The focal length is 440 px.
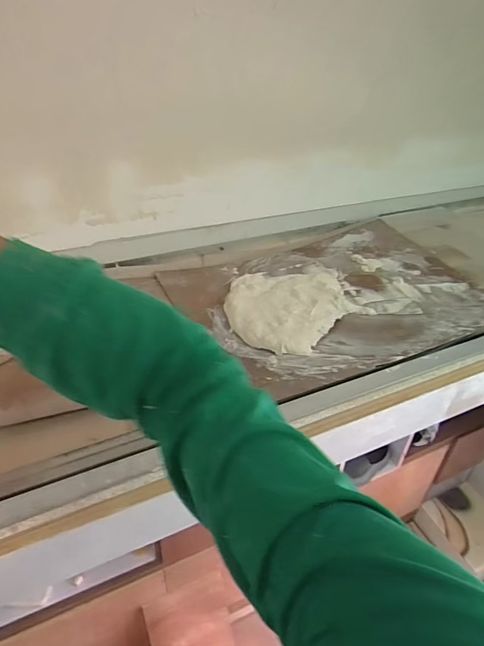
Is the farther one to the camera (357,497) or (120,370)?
(120,370)

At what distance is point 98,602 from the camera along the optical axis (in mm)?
1448

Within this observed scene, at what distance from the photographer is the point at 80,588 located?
54.39 inches

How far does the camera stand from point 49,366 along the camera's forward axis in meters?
0.303

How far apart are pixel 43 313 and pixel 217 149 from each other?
58.7 cm

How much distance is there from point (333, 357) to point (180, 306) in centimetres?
27.0

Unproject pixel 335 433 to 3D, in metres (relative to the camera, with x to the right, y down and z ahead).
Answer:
(0.101, 0.120, 0.476)

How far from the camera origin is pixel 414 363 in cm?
54.0

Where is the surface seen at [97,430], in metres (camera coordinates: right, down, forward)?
(-0.178, 0.132, 0.540)

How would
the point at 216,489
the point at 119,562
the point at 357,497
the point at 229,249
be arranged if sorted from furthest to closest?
the point at 119,562, the point at 229,249, the point at 216,489, the point at 357,497

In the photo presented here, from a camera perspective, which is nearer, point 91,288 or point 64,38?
point 91,288

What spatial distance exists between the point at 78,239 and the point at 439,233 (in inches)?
26.91

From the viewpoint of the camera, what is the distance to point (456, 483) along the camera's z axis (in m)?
1.810

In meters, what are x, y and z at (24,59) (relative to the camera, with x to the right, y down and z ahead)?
(-0.267, -0.323, 0.539)

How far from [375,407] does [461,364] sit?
0.135m

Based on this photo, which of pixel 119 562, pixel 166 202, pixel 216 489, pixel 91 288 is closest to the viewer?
pixel 216 489

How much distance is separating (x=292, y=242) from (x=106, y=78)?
0.433 metres

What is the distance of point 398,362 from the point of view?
1.830 ft

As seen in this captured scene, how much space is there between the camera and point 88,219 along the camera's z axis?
73.5cm

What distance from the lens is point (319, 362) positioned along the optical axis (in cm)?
59.7

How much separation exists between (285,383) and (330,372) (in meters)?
0.060

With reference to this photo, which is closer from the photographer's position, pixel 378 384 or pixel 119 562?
pixel 378 384

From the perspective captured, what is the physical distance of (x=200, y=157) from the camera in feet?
2.518
